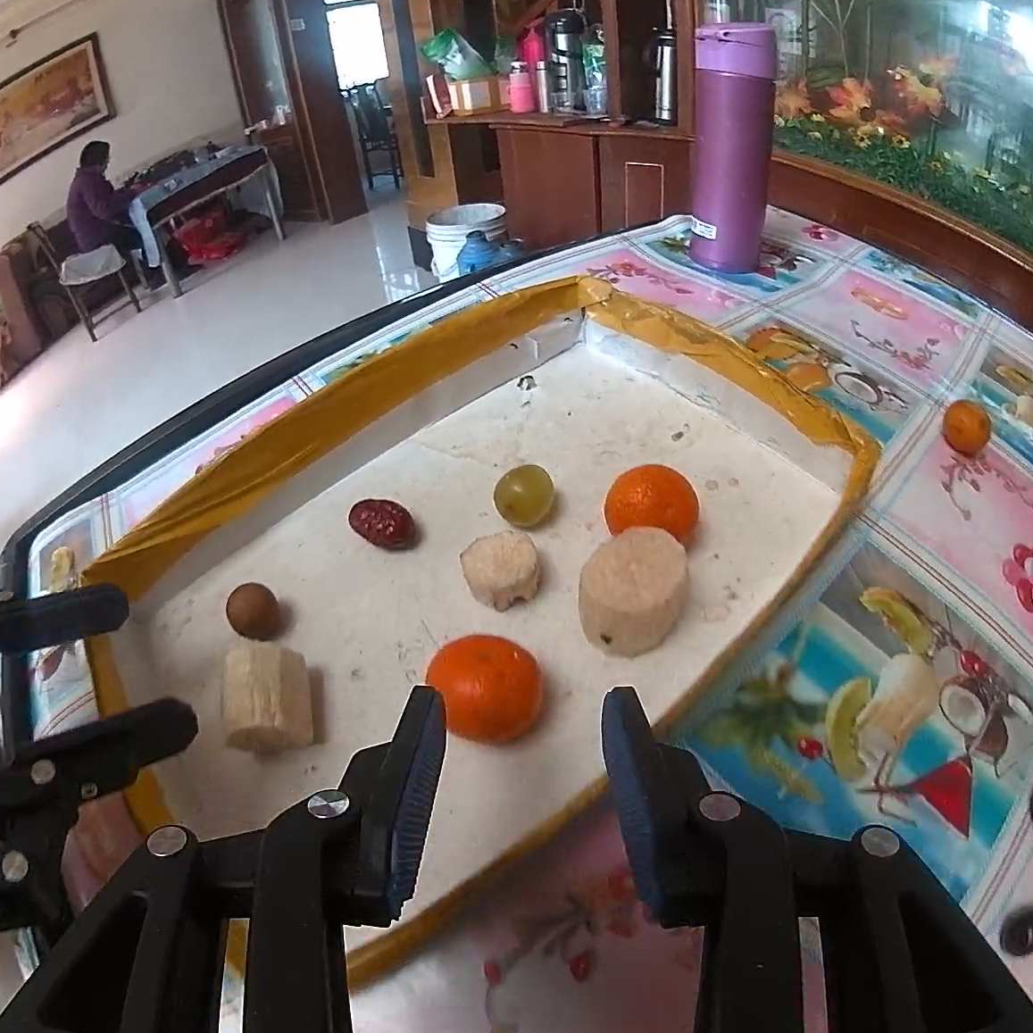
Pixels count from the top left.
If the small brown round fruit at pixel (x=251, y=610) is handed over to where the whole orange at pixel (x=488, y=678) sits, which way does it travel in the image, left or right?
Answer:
right
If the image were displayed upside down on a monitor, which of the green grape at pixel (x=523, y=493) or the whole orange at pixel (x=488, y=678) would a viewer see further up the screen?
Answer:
the whole orange
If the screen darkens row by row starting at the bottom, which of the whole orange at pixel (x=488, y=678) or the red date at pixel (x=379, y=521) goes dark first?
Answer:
the whole orange
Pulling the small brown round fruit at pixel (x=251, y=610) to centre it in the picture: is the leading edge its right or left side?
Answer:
right
